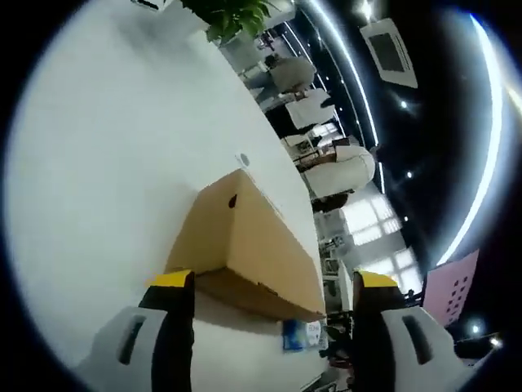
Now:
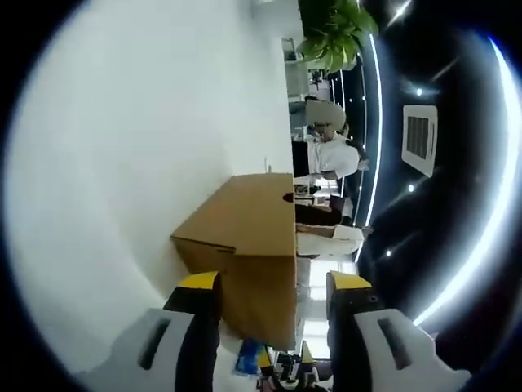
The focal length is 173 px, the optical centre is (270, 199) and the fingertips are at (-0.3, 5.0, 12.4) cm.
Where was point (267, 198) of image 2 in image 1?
[218, 210]
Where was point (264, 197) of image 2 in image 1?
[216, 209]
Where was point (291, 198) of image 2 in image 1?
[234, 201]
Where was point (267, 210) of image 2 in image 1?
[221, 224]
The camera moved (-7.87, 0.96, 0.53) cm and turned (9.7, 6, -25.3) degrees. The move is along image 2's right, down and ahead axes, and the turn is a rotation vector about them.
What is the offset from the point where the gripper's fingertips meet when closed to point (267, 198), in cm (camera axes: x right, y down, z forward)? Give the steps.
In image 1: (218, 210)
Lens distortion: small
Without the rotation = (218, 210) rotated by (-9.7, -6, 25.3) degrees = (191, 211)
Disparity in x = 191 − 267 = -76 px
Pixels from centre = 191 − 270 = -79 px
Depth = (focal length × move right − pixels from centre × move ahead) / disparity = (173 × (-7.87) − (-79) × 0.53) / (-76) = (-1361.51 − (-41.87)) / (-76) = -1319.64 / (-76) = 17.4 cm
Right of the camera = (x − centre x) × depth / focal length = (267 − 270) × 17.4 / 173 = -0.3 cm
Down from the camera = (y − centre y) × depth / focal length = (198 − 199) × 17.4 / 173 = -0.1 cm
From the fingertips = (right, down, depth) − fingertips = (-0.3, -0.1, 17.4) − (-0.3, 5.0, 12.4) = (0.0, -5.1, 5.0) cm
If I closed now, would that point be between the fingertips? no
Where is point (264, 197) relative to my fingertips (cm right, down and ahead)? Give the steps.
In image 1: (216, 209)
Lens distortion: small
Without the rotation = (216, 209) rotated by (-9.7, -6, 25.3) degrees = (190, 209)
Disparity in x = 190 − 264 = -74 px
Pixels from centre = 190 − 270 = -80 px
Depth = (focal length × move right − pixels from centre × move ahead) / disparity = (173 × (-7.87) − (-80) × 0.53) / (-74) = (-1361.51 − (-42.4)) / (-74) = -1319.11 / (-74) = 17.8 cm
Right of the camera = (x − centre x) × depth / focal length = (264 − 270) × 17.8 / 173 = -0.6 cm
Down from the camera = (y − centre y) × depth / focal length = (197 − 199) × 17.8 / 173 = -0.2 cm
From the fingertips = (right, down, depth) − fingertips = (-0.6, -0.2, 17.8) − (-0.3, 5.0, 12.4) = (-0.3, -5.2, 5.4) cm
If I closed now, would that point be between the fingertips? no
